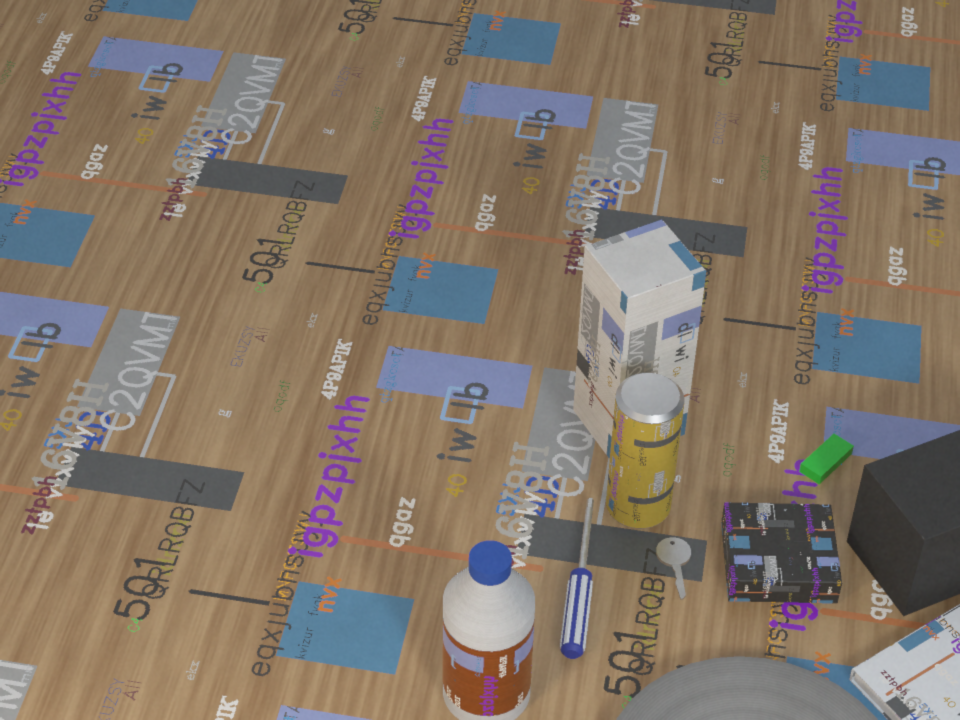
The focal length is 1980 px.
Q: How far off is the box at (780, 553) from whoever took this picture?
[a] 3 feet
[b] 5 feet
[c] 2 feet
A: [b] 5 feet
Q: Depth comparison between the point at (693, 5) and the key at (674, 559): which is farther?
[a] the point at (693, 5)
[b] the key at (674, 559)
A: [a] the point at (693, 5)
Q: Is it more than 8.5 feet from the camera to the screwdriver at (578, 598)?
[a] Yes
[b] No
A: [b] No
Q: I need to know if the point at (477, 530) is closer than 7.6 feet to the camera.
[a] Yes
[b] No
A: [a] Yes
